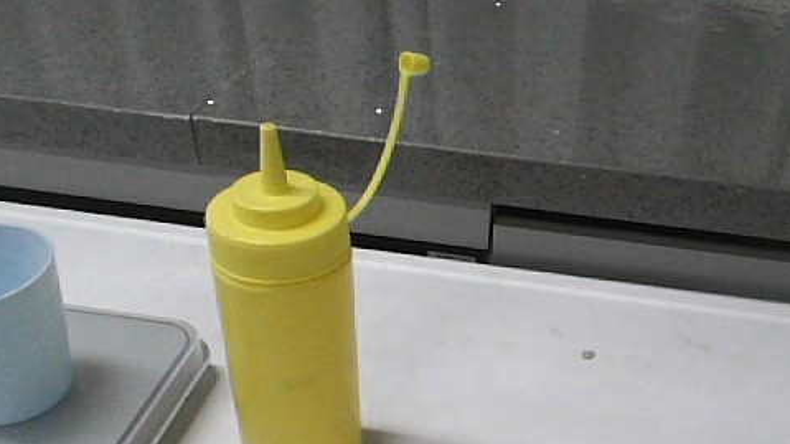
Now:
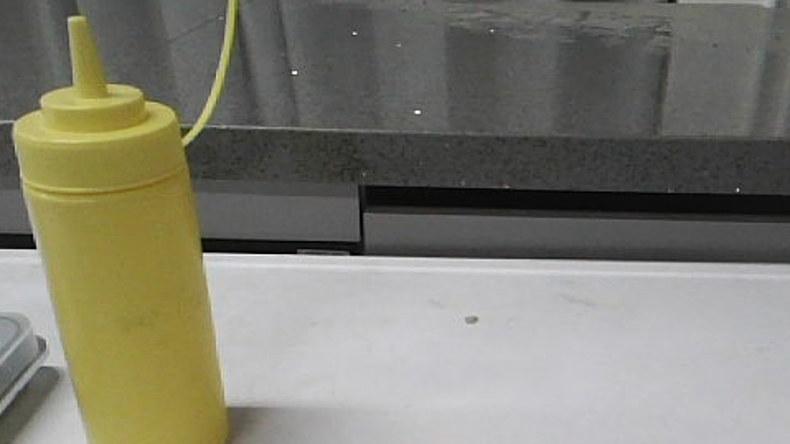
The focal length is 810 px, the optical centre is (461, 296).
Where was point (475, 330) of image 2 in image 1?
[591, 368]
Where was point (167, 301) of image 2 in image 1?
[323, 368]
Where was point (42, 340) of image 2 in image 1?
[205, 345]
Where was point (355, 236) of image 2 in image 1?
[483, 244]
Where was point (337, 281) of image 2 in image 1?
[463, 293]
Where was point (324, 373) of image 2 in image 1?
[446, 401]
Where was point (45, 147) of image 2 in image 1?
[234, 244]
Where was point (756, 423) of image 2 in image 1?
out of view
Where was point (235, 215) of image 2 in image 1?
[373, 214]
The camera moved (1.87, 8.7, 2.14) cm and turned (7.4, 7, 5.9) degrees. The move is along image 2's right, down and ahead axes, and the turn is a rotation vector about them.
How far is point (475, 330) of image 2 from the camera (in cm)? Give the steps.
Same point in image 1: (591, 368)
Lens distortion: small
With the camera's turn undone = (591, 368) rotated by (-7.4, -7, -5.9) degrees = (505, 465)
Shift in y = 465 − 330 = 135 px
Pixels from centre = 465 − 296 = 169 px
Depth = (focal length × move down − pixels from centre × move ahead) / shift = (810 × 8.7 − 169 × 2.14) / 135 = (7047 − 361.66) / 135 = 6685.34 / 135 = 49.5 cm
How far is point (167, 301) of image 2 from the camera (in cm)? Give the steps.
Same point in image 1: (323, 368)
Lens distortion: small
With the camera's turn undone = (323, 368) rotated by (-7.4, -7, -5.9) degrees = (229, 499)
Shift in y = 499 − 301 = 198 px
Pixels from centre = 499 − 296 = 203 px
Depth = (focal length × move down − pixels from centre × move ahead) / shift = (810 × 8.7 − 203 × 2.14) / 198 = (7047 − 434.42) / 198 = 6612.58 / 198 = 33.4 cm
